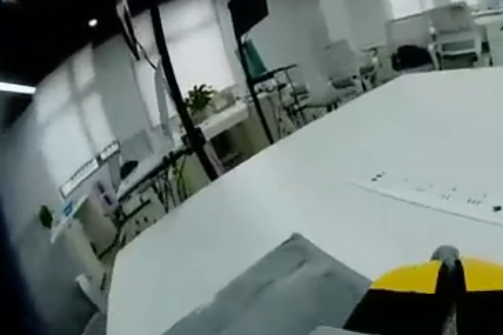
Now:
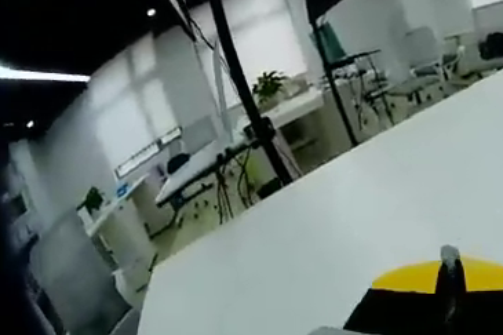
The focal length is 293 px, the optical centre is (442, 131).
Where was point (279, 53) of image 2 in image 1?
[208, 66]
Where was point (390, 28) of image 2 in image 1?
[312, 41]
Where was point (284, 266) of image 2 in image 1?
[211, 228]
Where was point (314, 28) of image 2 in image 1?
[239, 44]
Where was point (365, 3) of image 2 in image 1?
[290, 16]
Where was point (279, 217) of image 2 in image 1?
[208, 202]
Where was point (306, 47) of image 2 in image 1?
[233, 61]
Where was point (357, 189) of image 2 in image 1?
[261, 178]
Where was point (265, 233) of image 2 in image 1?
[199, 213]
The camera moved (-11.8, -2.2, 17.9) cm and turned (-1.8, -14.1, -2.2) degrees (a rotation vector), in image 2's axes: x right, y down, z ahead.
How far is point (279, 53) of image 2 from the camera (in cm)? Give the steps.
Same point in image 1: (208, 66)
Lens distortion: too large to triangulate
Depth ~ 395.3 cm
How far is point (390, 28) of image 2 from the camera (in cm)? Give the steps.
Same point in image 1: (312, 41)
Lens distortion: too large to triangulate
Depth ~ 481.7 cm
